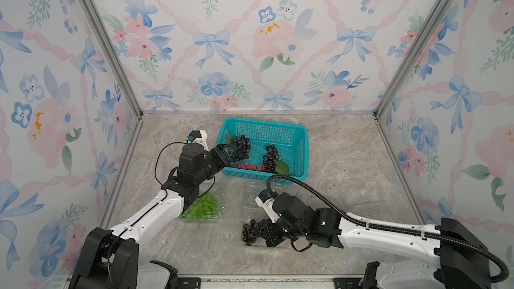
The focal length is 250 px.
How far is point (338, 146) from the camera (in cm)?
110.9
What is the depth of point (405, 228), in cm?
47.6
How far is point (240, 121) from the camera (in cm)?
107.1
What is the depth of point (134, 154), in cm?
108.2
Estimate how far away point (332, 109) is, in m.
1.272
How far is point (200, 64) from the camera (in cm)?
106.8
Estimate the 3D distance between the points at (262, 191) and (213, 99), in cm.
62.3
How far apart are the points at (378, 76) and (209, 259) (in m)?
1.013
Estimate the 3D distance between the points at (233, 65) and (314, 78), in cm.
36.5
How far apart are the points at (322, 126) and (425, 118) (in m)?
0.394
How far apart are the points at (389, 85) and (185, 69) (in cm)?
91.3
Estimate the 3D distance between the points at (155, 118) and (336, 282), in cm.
99.4
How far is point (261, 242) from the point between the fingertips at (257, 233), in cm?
10.0
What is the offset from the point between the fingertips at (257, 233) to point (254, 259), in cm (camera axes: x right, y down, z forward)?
-0.7, 10.1, 4.3
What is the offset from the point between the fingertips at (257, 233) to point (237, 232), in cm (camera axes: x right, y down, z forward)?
-6.3, 3.4, 9.3
